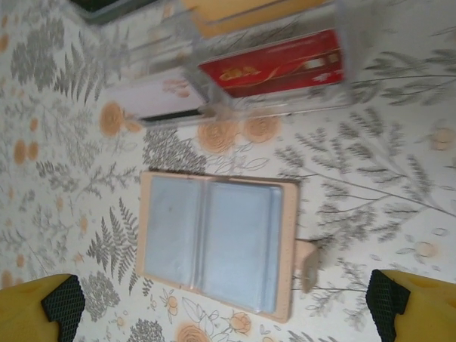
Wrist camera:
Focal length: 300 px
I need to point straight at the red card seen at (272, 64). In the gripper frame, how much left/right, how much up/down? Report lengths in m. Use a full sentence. The in-plane displacement from the gripper axis to the red card seen at (272, 64) amounts to 0.033 m right and 0.055 m up.
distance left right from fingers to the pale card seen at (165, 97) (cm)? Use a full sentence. The sideways correction needed to align the end effector with the pale card seen at (165, 97) is 4.6 cm left.
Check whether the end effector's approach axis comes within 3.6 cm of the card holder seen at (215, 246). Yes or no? No.
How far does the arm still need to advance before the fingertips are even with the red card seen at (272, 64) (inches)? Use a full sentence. Along where the gripper points, the separation between its tips and the red card seen at (272, 64) is 5.3 in.
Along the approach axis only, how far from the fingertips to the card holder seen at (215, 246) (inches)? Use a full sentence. Looking down the gripper's axis, the fingertips are behind the card holder seen at (215, 246) by 5.0 in.
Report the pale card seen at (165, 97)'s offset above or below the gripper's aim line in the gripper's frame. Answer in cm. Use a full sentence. The TCP, moving up or down in the gripper's frame to center on the pale card seen at (165, 97), needs to go 2.5 cm up.
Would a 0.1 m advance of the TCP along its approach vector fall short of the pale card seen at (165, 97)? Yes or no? Yes.
